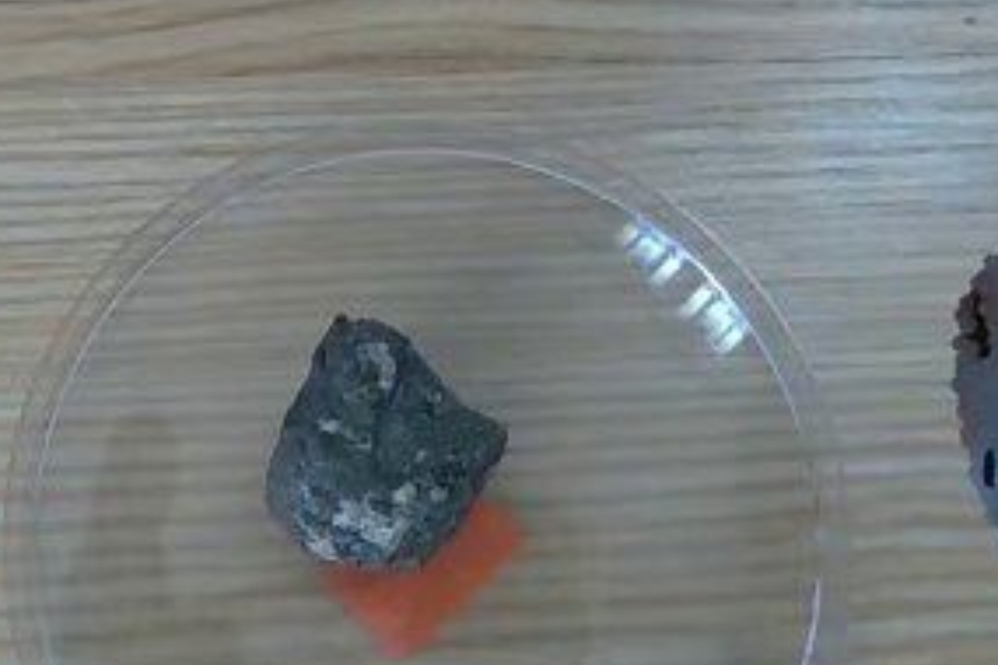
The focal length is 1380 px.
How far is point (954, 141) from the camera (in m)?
0.169
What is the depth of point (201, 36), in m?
0.184
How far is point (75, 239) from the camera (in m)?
0.180
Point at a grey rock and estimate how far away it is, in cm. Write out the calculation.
Location: (383, 460)
Endpoints: (316, 558), (430, 369)
Apparent size = √((430 − 316)² + (558 − 369)²) = 221 px
Actual size ≈ 2.5 cm
Depth = focal length × actual size ÷ apparent size = 1380 × 2.5 ÷ 221 = 15.6 cm
